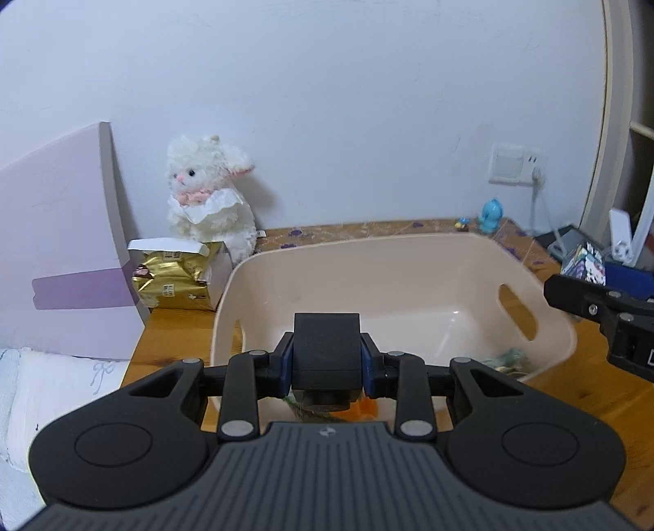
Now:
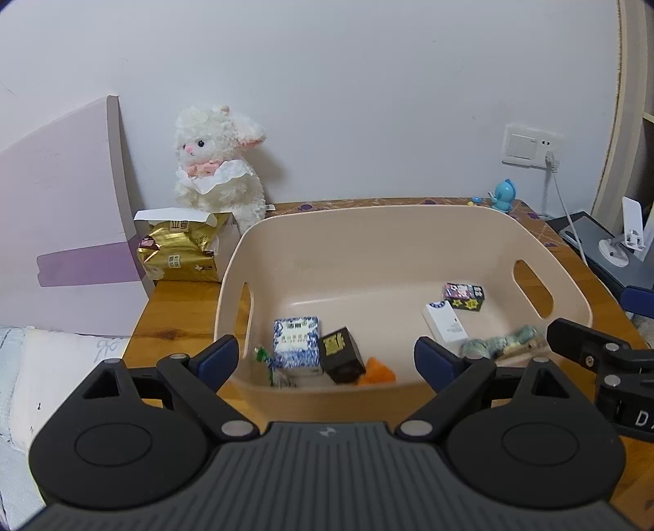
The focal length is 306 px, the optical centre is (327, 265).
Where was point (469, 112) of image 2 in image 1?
[455, 134]
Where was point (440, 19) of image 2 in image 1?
[425, 42]
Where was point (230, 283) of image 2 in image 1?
[224, 319]
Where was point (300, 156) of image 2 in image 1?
[289, 183]
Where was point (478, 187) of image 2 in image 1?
[465, 207]
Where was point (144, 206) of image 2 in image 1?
[137, 232]
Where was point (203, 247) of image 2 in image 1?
[196, 277]
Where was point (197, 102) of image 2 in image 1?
[187, 129]
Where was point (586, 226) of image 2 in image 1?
[574, 239]
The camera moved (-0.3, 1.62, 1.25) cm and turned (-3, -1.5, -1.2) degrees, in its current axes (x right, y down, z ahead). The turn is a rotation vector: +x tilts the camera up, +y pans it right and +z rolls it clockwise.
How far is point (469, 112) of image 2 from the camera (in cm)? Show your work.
Match in image 1: (455, 134)
Lens distortion: too large to triangulate
Depth by eye ≈ 49.8 cm
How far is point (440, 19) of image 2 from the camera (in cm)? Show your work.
Match in image 1: (425, 42)
Lens distortion: too large to triangulate
Depth by eye ≈ 38.5 cm
